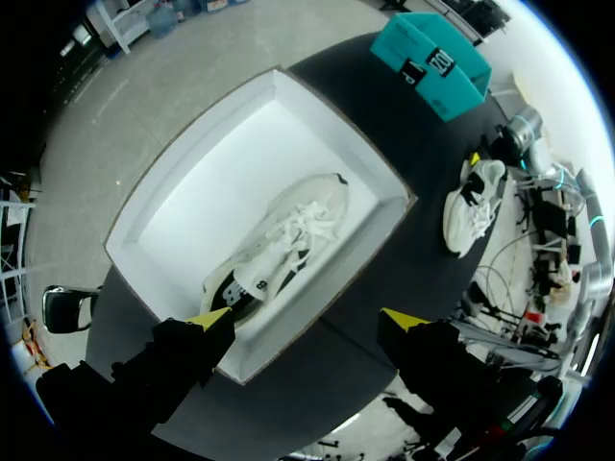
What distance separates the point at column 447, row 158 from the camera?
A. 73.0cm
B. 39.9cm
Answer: B
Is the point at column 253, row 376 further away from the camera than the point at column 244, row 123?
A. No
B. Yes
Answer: A
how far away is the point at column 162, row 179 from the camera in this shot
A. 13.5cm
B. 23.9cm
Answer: B
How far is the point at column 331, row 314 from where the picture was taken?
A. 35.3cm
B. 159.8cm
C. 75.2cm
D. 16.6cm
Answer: A
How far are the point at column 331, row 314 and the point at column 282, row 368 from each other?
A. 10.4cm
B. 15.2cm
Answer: B
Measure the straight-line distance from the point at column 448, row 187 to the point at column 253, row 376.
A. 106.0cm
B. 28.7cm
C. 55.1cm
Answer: C
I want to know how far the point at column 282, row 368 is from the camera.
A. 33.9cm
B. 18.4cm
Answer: A
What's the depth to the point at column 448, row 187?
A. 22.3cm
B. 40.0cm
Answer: B
